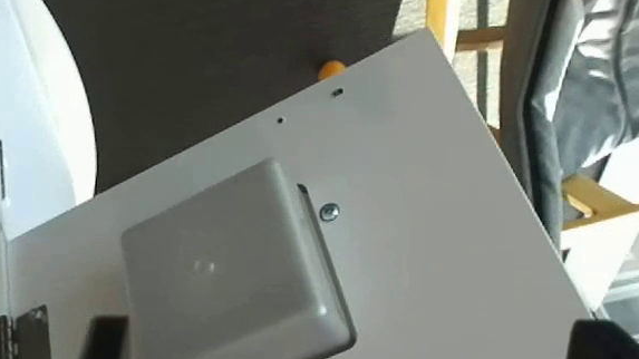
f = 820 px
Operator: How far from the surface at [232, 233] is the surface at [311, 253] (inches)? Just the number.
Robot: 1.4
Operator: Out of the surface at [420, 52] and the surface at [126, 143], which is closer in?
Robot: surface at [420, 52]
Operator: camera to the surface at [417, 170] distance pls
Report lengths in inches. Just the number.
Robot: 14.2
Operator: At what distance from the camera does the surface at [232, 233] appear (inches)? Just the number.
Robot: 13.4
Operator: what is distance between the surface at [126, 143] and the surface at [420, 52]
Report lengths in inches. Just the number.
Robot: 69.2
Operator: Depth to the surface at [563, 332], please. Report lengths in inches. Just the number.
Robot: 12.0
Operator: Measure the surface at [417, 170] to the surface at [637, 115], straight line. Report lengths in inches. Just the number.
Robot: 69.3
